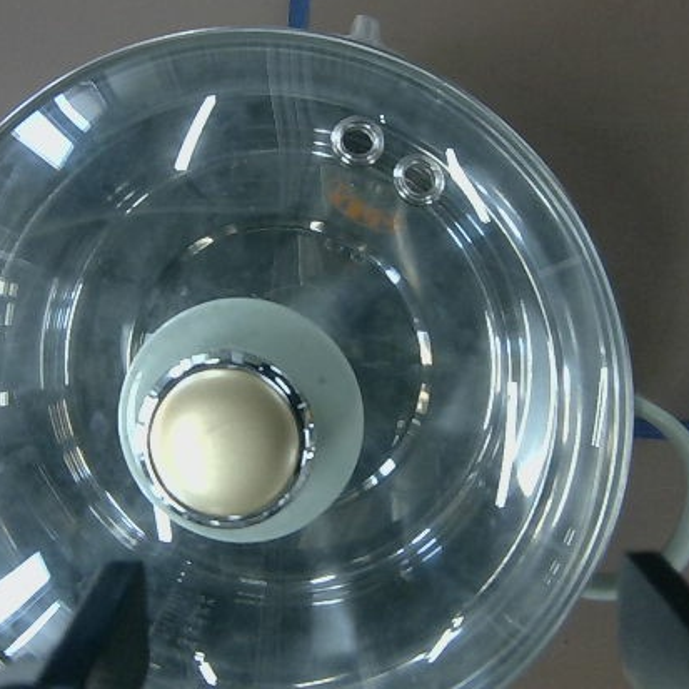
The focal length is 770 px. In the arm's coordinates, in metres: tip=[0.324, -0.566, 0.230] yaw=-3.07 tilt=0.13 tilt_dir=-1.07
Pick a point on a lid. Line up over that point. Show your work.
Lid: pixel (411, 342)
Going straight down, the gripper lands at: (369, 431)
Gap right in the image ~ 0.020 m
Gap up in the image ~ 0.039 m
Image right, in the arm's axes = (cos(yaw), sin(yaw)) = (cos(-3.07), sin(-3.07)) = (-0.997, -0.072)
Image up, in the arm's axes = (-sin(yaw), cos(yaw)) = (0.072, -0.997)
Move = gap right * image right + gap up * image up = 0.020 * (-0.997, -0.072) + 0.039 * (0.072, -0.997) = (-0.017, -0.040) m
Goal = tip + move = (0.324, -0.566) + (-0.017, -0.040) = (0.307, -0.606) m
Distance to move = sqrt((-0.017)**2 + (-0.040)**2) = 0.043 m
Lined up before moving (within 0.02 m)? 0.043 >= 0.02, so no
